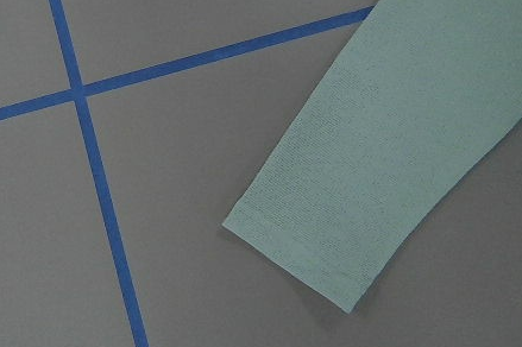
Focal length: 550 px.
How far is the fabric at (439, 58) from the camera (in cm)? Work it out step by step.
Real span ≈ 14.1 cm
Edge pixels: (375, 8), (517, 119)
Span in pixels = √((517 − 375)² + (119 − 8)²) = 180 px
Distance = focal length × real span ÷ span in pixels = 550 × 14.1 ÷ 180 = 43.1 cm
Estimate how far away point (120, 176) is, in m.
0.442
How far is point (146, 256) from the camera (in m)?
0.434
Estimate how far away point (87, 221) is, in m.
0.438
